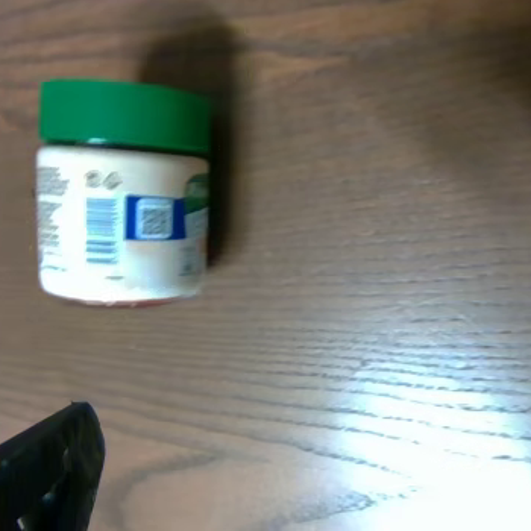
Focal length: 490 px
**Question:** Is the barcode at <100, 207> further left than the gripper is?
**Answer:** yes

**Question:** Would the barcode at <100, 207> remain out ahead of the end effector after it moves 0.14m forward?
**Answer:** no

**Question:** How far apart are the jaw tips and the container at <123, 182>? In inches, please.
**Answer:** about 5.1in

